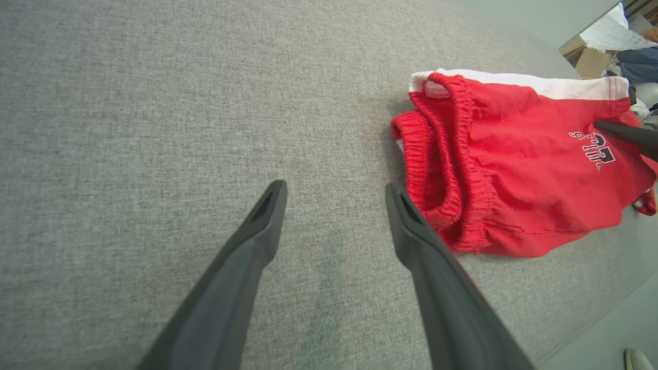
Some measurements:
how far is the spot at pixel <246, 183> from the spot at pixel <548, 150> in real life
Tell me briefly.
It comes to 8.7 in.
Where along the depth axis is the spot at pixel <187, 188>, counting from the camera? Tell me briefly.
About 4.5 in.
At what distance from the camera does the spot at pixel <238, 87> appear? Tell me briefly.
Its depth is about 5.6 in.
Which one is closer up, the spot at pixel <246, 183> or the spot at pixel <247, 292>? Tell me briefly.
The spot at pixel <247, 292> is closest.
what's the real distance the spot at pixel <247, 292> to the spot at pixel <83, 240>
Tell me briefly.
I'd say 2.9 in.
